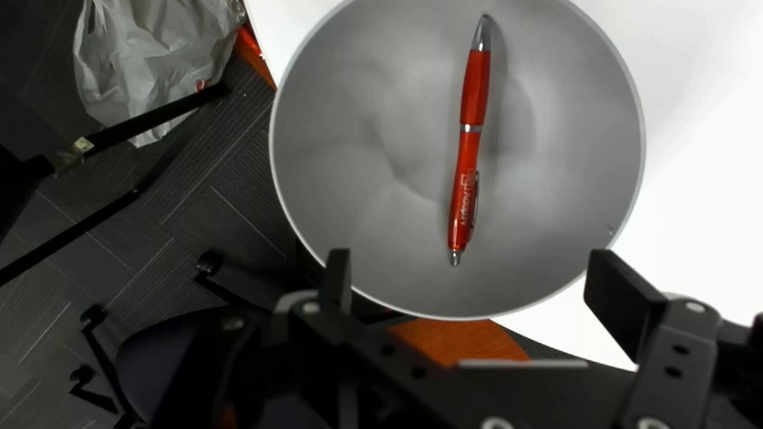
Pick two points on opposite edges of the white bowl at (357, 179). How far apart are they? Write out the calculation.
Actual size: about 16.8 cm
Edges: (270, 160), (644, 160)
Size in pixels = 644 - 270 = 374 px
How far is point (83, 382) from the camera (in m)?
1.799
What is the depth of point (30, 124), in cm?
133.2
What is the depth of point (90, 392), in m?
1.831
